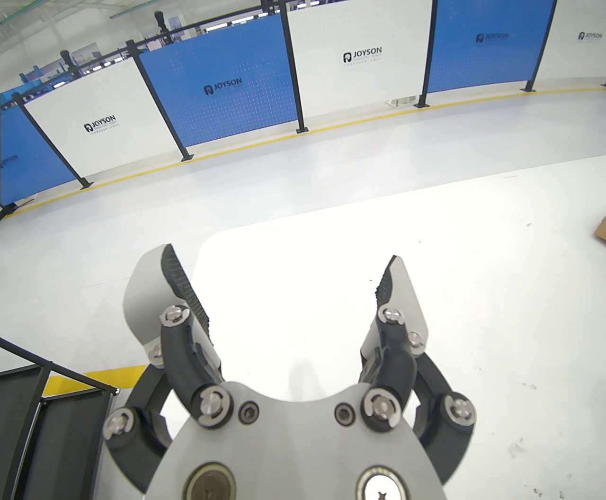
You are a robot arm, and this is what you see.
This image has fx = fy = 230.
Along the camera's viewing axis, point (210, 155) is 2.65 meters out.
In this photo, of point (467, 387) and point (92, 283), the more distant one is point (92, 283).
Depth-wise, of point (82, 336) and point (242, 152), the nearer is point (82, 336).
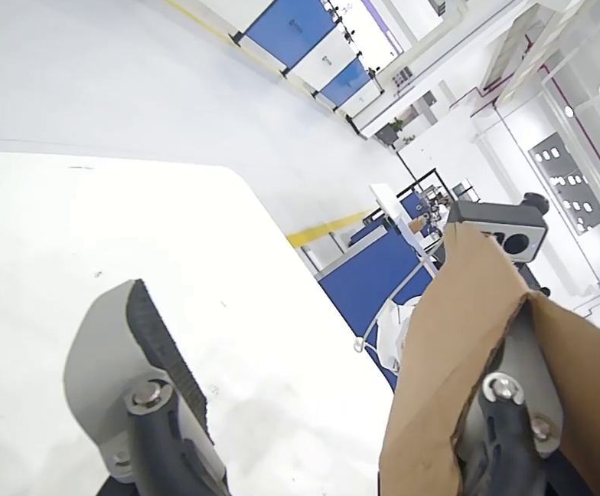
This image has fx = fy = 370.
Along the camera's viewing axis, point (503, 385) is 0.08 meters out.
In this photo, of point (144, 93) and point (317, 12), the more distant one is point (317, 12).
Depth-wise, of point (8, 21) and point (349, 425), the nearer is point (349, 425).
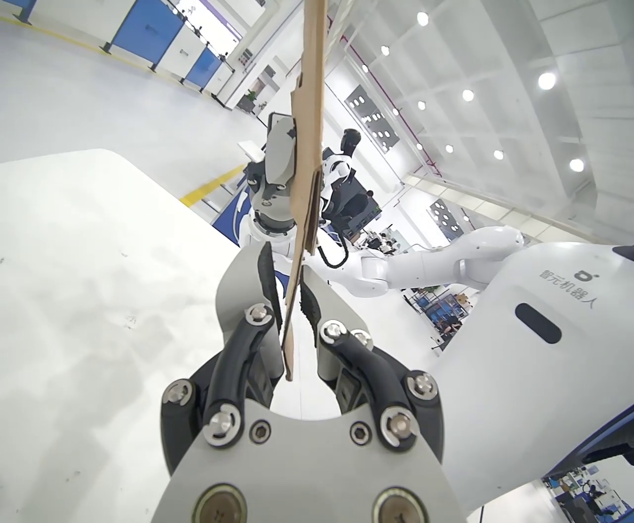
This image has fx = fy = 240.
Along the camera's viewing axis, point (561, 187) is 4.15 meters out.
In this photo, of point (455, 172) and point (187, 367), the more distant one is point (455, 172).
Depth-wise, of point (149, 114) and point (100, 267), the nearer is point (100, 267).
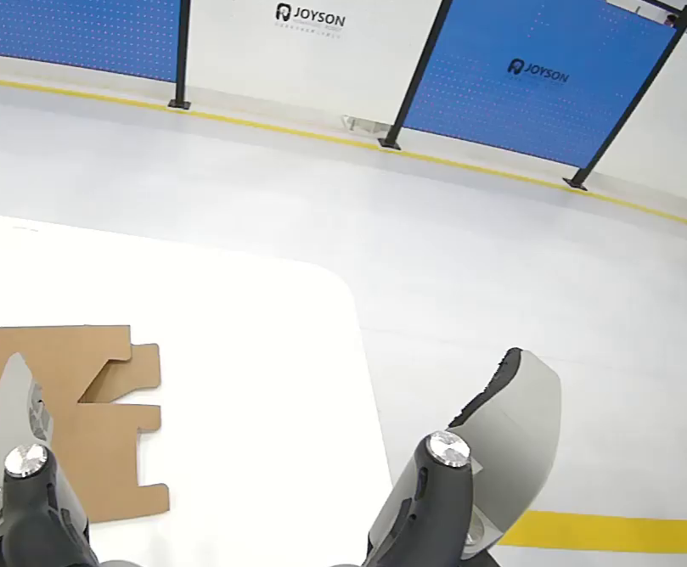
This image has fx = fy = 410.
Along the camera's viewing axis, point (577, 54) is 2.78 meters out.
In this photo, of point (672, 99) and point (521, 336), the more distant one is point (672, 99).
Depth-wise, of point (204, 241) and point (308, 539), the nearer is point (308, 539).
